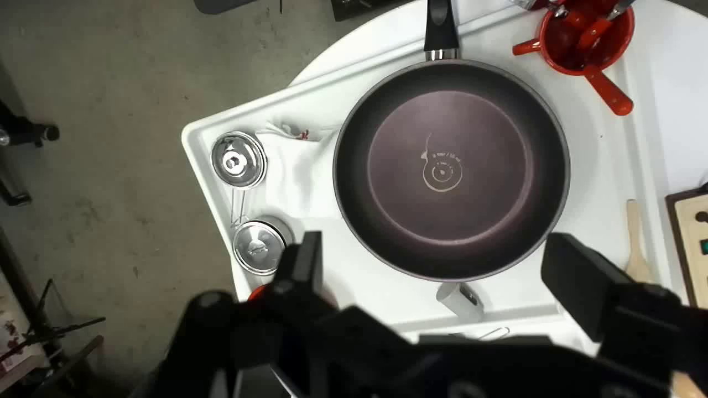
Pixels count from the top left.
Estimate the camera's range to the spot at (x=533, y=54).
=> 530 millimetres
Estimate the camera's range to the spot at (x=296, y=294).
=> 113 millimetres
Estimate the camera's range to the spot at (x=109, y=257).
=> 1965 millimetres
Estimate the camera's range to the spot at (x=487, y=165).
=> 582 millimetres
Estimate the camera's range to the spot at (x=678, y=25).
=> 483 millimetres
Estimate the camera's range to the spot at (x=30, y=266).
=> 2142 millimetres
